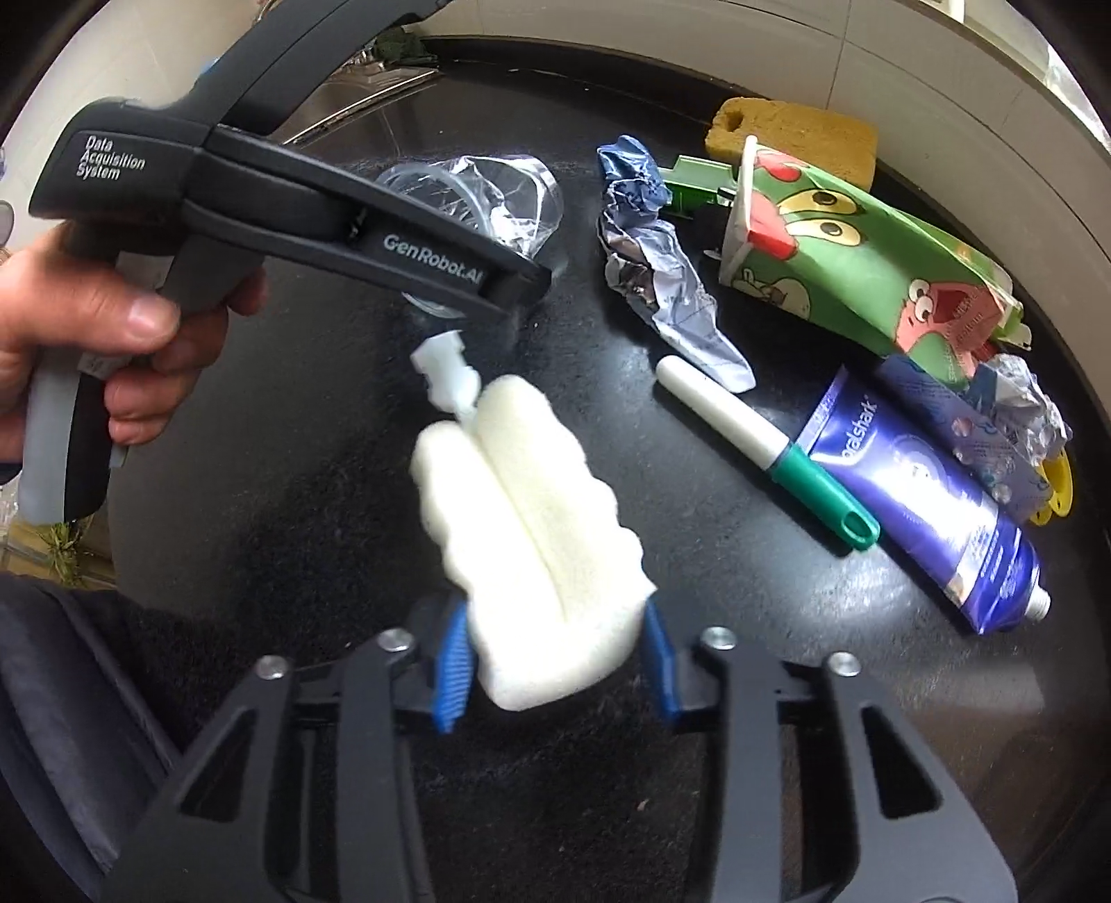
- To get the purple tube over to the sponge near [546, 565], would it have to go right or left in the image?
[A] right [B] left
- B
- I'm curious, is the sponge narrower than 1.9 cm?
[A] Yes [B] No
- B
